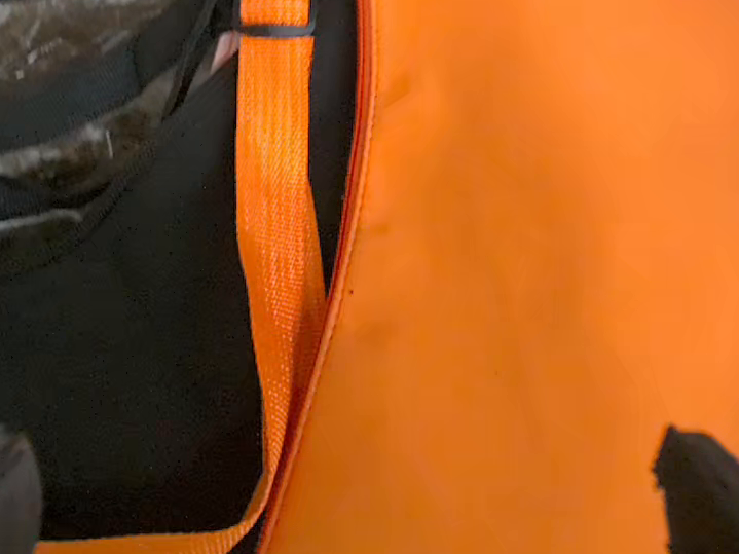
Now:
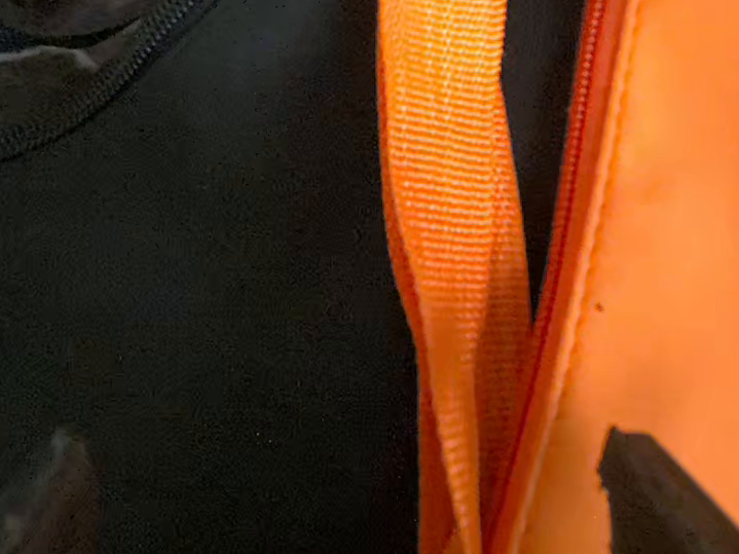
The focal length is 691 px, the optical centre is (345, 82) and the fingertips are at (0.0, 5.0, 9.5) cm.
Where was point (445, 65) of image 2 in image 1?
[275, 178]
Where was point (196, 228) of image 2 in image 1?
[144, 286]
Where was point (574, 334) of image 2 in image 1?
[337, 306]
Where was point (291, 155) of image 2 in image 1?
[194, 241]
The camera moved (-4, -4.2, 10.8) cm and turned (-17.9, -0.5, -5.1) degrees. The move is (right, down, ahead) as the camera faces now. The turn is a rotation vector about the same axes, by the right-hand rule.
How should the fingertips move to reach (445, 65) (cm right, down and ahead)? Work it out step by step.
In image 1: (275, 178)
Lens distortion: small
With the camera's turn undone = (275, 178) rotated by (17.9, 0.5, 5.1) degrees = (282, -46)
Disparity in x = 282 − 445 = -163 px
Pixels from centre = 282 − 345 = -63 px
Depth = (focal length × move right − pixels from centre × move ahead) ÷ disparity = (691 × (-4) − (-63) × 10.8) ÷ (-163) = (-2764 − (-680.4)) ÷ (-163) = -2083.6 ÷ (-163) = 12.8 cm
Right of the camera = (x − centre x) × depth ÷ focal length = (445 − 345) × 12.8 ÷ 691 = 1.9 cm
Down from the camera = (y − centre y) × depth ÷ focal length = (65 − 82) × 12.8 ÷ 691 = -0.3 cm
Offset = (right, down, depth) − fingertips = (1.9, -0.3, 12.8) − (0.0, 5.0, 9.5) = (1.9, -5.3, 3.3) cm
Is that point where the fingertips would close? no
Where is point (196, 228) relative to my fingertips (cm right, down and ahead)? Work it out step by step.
In image 1: (144, 286)
Lens distortion: small
With the camera's turn undone = (144, 286) rotated by (17.9, 0.5, 5.1) degrees = (151, 47)
Disparity in y = 47 − 228 = -181 px
Pixels from centre = 47 − 82 = -35 px
Depth = (focal length × move down − pixels from centre × move ahead) ÷ disparity = (691 × (-4.2) − (-35) × 10.8) ÷ (-181) = (-2902.2 − (-378)) ÷ (-181) = -2524.2 ÷ (-181) = 13.9 cm
Right of the camera = (x − centre x) × depth ÷ focal length = (196 − 345) × 13.9 ÷ 691 = -3.0 cm
Down from the camera = (y − centre y) × depth ÷ focal length = (228 − 82) × 13.9 ÷ 691 = 2.9 cm
Offset = (right, down, depth) − fingertips = (-3.0, 2.9, 13.9) − (0.0, 5.0, 9.5) = (-3.0, -2.1, 4.4) cm
Is that point where the fingertips would close? no
